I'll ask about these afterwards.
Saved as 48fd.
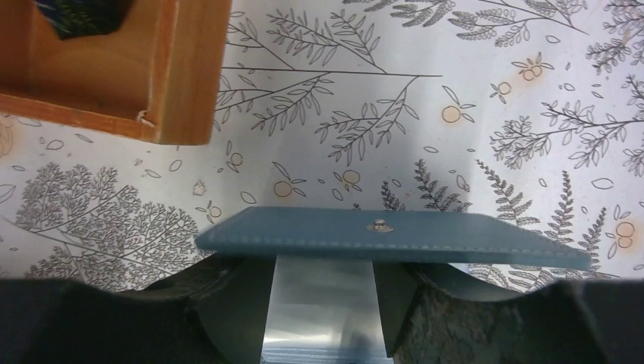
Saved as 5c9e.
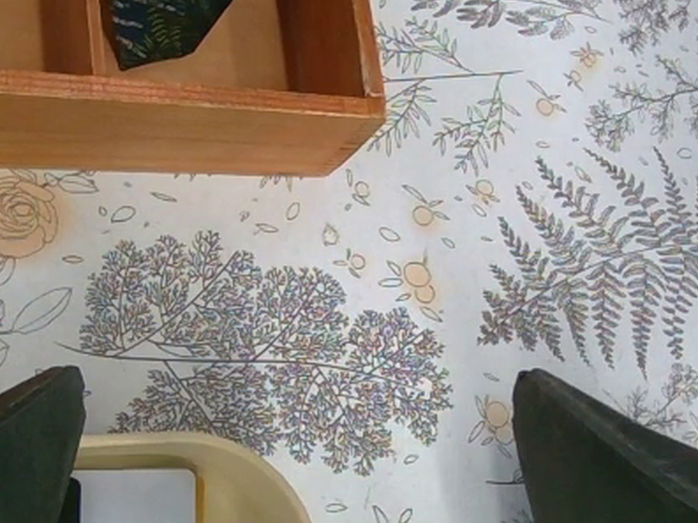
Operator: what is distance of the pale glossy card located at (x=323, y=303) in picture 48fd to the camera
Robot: ~17 centimetres.
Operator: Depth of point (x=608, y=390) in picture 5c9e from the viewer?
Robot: ~31 centimetres.
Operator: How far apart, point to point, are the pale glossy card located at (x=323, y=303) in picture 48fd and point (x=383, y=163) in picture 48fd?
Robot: ~8 centimetres.
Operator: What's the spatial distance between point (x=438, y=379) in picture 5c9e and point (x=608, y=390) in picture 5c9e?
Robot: ~8 centimetres.
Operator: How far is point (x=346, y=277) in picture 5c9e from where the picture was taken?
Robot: ~27 centimetres.
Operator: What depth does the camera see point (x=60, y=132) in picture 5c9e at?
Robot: ~21 centimetres.
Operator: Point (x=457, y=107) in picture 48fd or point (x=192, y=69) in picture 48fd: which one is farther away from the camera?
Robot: Point (x=457, y=107) in picture 48fd.
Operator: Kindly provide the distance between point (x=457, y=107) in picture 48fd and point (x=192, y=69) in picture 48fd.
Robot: ~12 centimetres.
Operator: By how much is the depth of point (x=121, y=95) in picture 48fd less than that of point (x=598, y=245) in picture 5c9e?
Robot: 18 centimetres.
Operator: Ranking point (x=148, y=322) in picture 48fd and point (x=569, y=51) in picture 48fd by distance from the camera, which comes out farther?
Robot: Point (x=569, y=51) in picture 48fd.
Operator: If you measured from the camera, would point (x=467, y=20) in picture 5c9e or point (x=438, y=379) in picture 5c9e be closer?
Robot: Point (x=438, y=379) in picture 5c9e.
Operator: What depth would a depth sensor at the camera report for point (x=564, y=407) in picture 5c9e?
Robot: ~12 centimetres.
